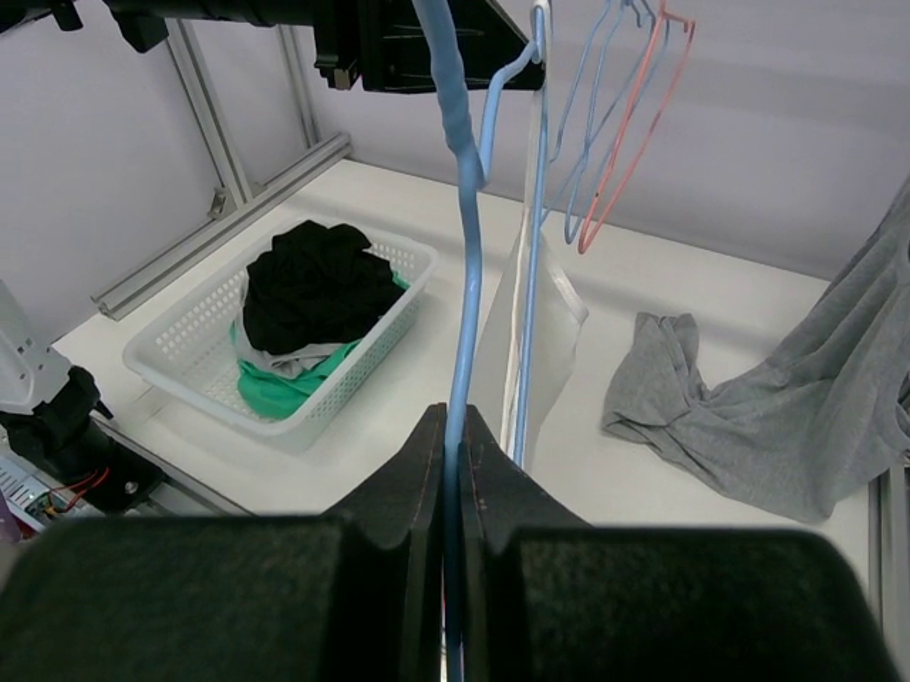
With the white basket at column 181, row 354 as the goal, is the required motion of the black garment at column 320, row 290 to the left or to the right in the image? left
In terms of width, is the black garment at column 320, row 290 smaller than 10 centimetres? Answer yes or no. no
